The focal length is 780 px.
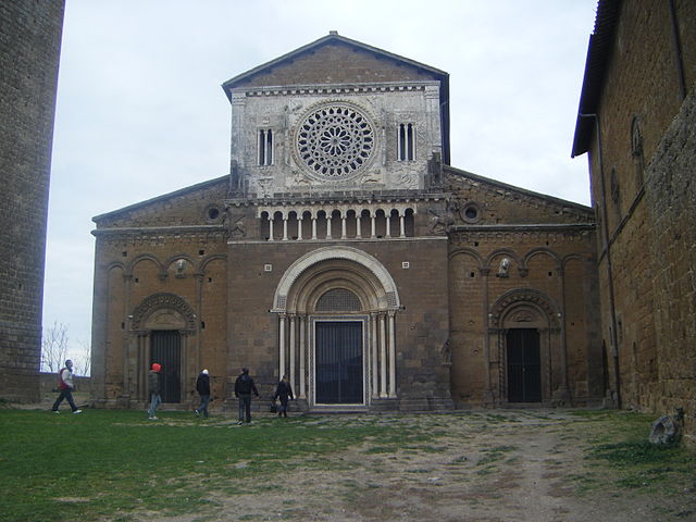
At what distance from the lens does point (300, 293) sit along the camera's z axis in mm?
29109

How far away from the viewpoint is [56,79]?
31250 millimetres

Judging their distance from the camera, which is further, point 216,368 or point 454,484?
point 216,368

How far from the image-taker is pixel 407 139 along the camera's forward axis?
29781mm

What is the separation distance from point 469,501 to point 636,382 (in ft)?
41.7

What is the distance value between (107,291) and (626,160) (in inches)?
772

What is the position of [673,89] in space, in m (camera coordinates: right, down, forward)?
(6.76, -3.56, 16.30)

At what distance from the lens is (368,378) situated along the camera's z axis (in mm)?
28750

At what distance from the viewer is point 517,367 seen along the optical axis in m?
29.3

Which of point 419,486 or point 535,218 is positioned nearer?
point 419,486

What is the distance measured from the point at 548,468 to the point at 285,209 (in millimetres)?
17337

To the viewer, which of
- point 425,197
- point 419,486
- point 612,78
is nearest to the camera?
point 419,486

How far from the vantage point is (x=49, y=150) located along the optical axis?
30766mm

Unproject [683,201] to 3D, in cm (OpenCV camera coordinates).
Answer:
(567, -100, 1326)

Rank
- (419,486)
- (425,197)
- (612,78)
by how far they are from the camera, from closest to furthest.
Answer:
(419,486) < (612,78) < (425,197)

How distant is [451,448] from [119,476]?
7328 millimetres

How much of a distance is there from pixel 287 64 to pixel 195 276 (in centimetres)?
901

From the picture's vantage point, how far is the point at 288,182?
97.5ft

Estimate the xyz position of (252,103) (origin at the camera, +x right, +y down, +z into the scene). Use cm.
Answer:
(-370, -611, 3050)

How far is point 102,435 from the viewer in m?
18.1

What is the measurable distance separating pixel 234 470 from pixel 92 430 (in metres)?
7.16

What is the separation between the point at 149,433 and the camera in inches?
749
